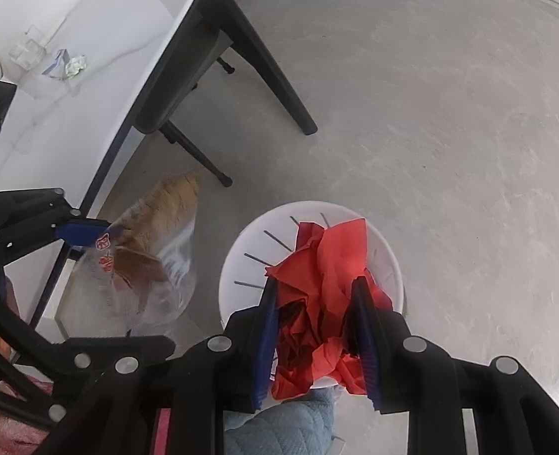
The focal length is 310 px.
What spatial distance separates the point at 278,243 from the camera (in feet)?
1.62

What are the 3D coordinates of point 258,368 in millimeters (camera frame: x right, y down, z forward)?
(-6, 36, 74)

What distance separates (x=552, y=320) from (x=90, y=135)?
1.13 m

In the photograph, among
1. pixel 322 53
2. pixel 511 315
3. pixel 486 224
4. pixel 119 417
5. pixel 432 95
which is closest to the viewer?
pixel 119 417

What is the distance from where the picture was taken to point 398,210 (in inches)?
34.83

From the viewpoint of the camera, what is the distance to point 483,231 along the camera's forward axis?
0.77 m

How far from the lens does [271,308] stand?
0.10m

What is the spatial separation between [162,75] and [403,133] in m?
0.78

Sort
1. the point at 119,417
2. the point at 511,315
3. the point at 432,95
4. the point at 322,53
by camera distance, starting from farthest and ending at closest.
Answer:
the point at 322,53, the point at 432,95, the point at 511,315, the point at 119,417

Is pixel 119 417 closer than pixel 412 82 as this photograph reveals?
Yes

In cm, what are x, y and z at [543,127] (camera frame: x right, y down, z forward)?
(92.2, -34.5, 74.8)

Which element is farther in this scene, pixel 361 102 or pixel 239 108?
pixel 239 108

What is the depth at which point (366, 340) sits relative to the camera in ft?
0.27

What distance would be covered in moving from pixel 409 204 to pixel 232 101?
862 millimetres

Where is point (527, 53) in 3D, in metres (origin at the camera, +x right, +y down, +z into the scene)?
(1.025, -0.729, 0.821)

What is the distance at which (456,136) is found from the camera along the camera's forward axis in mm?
871

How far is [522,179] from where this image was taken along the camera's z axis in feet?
2.46

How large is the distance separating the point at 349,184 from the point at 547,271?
704mm

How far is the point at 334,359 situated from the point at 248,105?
125.7cm

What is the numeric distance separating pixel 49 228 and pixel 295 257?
158mm

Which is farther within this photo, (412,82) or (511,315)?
(412,82)

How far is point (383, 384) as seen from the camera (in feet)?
0.21

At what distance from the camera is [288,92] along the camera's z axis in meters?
0.84
